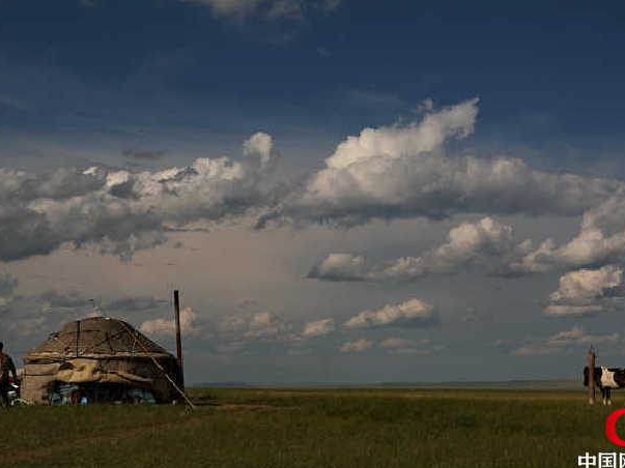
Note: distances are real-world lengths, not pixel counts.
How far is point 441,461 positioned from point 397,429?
7505 mm

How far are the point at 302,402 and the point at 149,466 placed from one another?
23.0 metres

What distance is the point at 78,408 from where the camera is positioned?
30.8m

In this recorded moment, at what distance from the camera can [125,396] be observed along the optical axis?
36.5 m

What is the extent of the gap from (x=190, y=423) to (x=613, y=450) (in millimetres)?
13644

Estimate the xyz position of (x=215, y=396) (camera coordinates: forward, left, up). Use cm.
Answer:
(5006, 626, -1042)

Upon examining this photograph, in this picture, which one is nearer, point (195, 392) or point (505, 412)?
point (505, 412)

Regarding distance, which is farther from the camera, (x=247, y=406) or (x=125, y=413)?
(x=247, y=406)

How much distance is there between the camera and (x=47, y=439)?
23.4 metres

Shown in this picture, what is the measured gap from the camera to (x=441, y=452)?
64.7 feet

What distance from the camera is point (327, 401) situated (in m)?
41.4

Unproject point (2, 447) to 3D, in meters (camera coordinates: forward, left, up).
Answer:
(21.71, 8.73, -6.04)

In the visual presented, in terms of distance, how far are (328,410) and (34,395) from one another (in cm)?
1435

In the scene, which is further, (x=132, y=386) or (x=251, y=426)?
(x=132, y=386)

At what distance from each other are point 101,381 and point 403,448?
19140 millimetres

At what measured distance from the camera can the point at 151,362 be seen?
37.6m

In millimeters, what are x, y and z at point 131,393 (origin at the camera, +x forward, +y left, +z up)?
(36563, 8544, -7554)

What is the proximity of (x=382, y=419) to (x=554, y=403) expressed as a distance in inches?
573

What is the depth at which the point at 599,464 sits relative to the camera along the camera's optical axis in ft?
59.6

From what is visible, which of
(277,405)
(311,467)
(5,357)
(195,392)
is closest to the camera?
(311,467)

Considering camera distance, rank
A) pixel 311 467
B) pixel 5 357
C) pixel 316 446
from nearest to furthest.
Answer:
pixel 311 467 → pixel 316 446 → pixel 5 357

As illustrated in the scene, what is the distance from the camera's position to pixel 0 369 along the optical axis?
101 feet

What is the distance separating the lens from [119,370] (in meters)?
36.1
